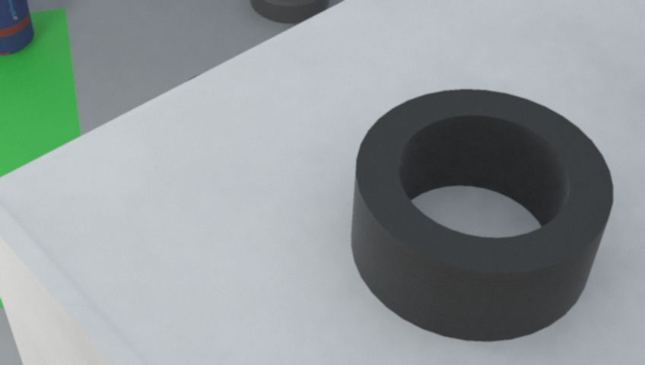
**What's the depth of the spot at (557,102) in this frame, in millimetres? Tell me briefly.**
Depth: 554 mm.

**Next, the distance between the spot at (185,239) and the spot at (46,71). Report lengths in millimetres. Tell me briefly.**
They're about 830 mm apart.

**Let me check the distance from the spot at (193,356) to the spot at (167,296). Report lengths in millimetres. Tell me briefly.**
Roughly 35 mm in a straight line.

**Give the depth of the spot at (167,296) relative to the camera. Report lengths in millimetres. Tell me briefly.**
The camera is 455 mm from the spot at (167,296).

**How far is the spot at (193,356) from me, looking through this camera, in millimetres? Tell me briefly.**
It's about 433 mm away.

**Estimate how far from the lens the spot at (46,71) is. Report lengths in millimetres. Tell me briefly.**
1244 mm from the camera.

**the spot at (290,20) or the spot at (421,296) nearer to camera
Tell me briefly.**
Looks like the spot at (421,296).

